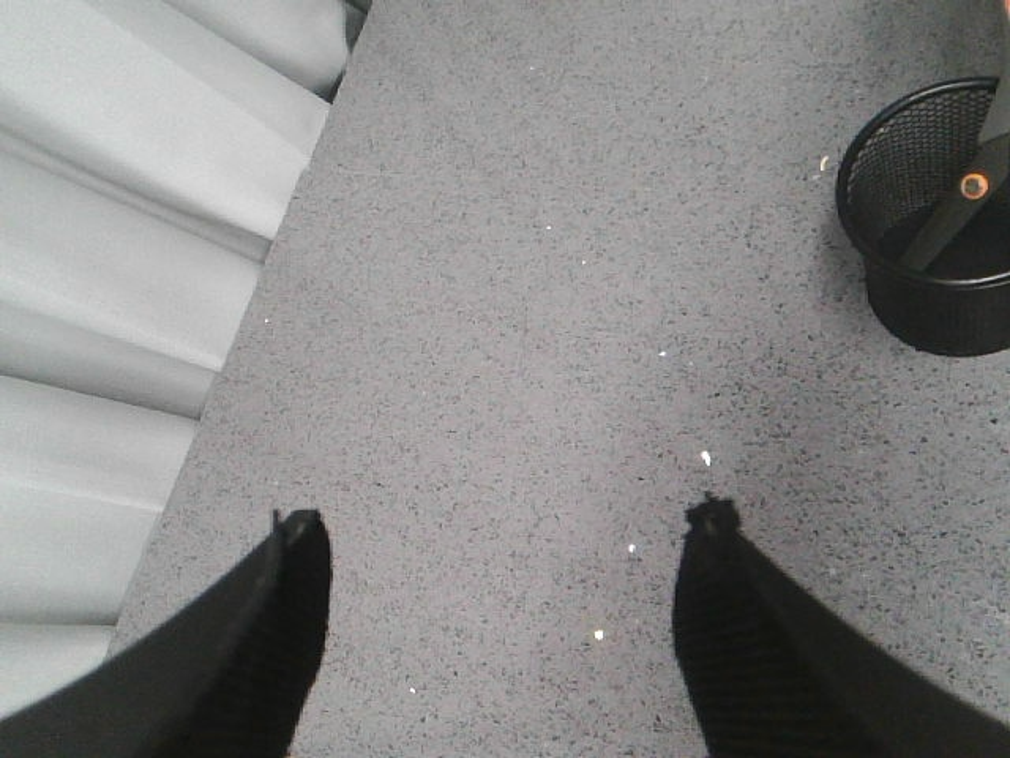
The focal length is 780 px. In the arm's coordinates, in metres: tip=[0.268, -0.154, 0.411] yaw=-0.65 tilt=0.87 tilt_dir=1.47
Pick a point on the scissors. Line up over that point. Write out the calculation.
Scissors: at (987, 172)
Where the gripper would land: (825, 621)
Offset right in the image ≈ 0.090 m
Offset up in the image ≈ 0.170 m
Image right, in the arm's axes = (cos(yaw), sin(yaw)) = (cos(-0.65), sin(-0.65)) = (0.796, -0.605)
Image up, in the arm's axes = (-sin(yaw), cos(yaw)) = (0.605, 0.796)
Move = offset right × image right + offset up × image up = 0.090 × (0.796, -0.605) + 0.170 × (0.605, 0.796) = (0.174, 0.081) m
Target = tip + move = (0.268, -0.154) + (0.174, 0.081) = (0.442, -0.073) m
Distance to move = √(0.174² + 0.081²) = 0.192 m
Lined up already (within 0.02 m)? 0.192 ≥ 0.02, so no
